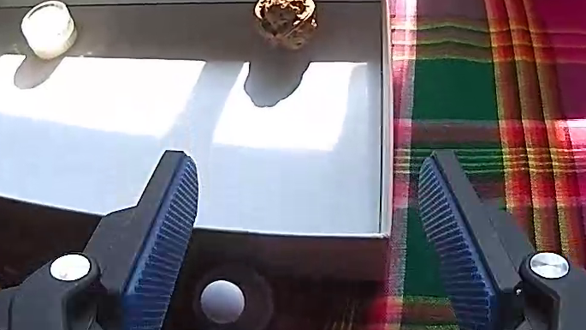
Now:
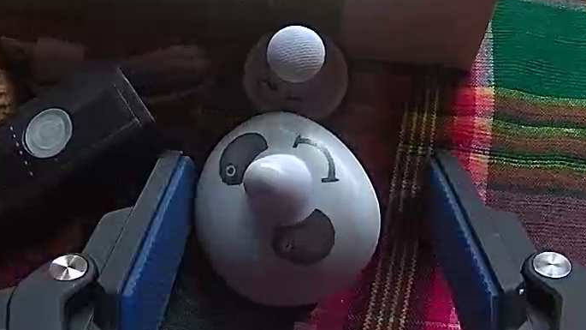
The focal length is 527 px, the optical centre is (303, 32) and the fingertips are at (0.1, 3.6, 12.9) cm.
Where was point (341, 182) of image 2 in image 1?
out of view
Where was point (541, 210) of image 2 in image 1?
out of view
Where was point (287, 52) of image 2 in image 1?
[214, 305]
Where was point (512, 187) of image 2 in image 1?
out of view
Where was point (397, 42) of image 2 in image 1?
[319, 268]
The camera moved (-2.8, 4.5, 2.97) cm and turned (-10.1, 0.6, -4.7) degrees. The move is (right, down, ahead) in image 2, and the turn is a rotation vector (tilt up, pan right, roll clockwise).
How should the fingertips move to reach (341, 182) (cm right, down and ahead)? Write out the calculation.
Same point in image 1: out of view, so can't triangulate
Depth by eye ≈ 10.3 cm
Right of the camera = (x − centre x) × depth ÷ focal length = (341 − 303) × 10.3 ÷ 527 = 0.7 cm
Down from the camera = (y − centre y) × depth ÷ focal length = (182 − 32) × 10.3 ÷ 527 = 2.9 cm
Offset = (right, down, depth) − fingertips = (0.7, 2.9, 10.3) − (0.1, 3.6, 12.9) = (0.6, -0.7, -2.6) cm
Between the fingers? maybe
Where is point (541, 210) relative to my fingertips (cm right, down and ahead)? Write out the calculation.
Same point in image 1: out of view, so can't triangulate
Depth by eye ≈ 11.8 cm
Right of the camera ≈ 6.0 cm
Down from the camera ≈ 4.5 cm
Offset = (right, down, depth) − fingertips = (6.0, 4.5, 11.8) − (0.1, 3.6, 12.9) = (5.9, 0.9, -1.1) cm
Between the fingers? no
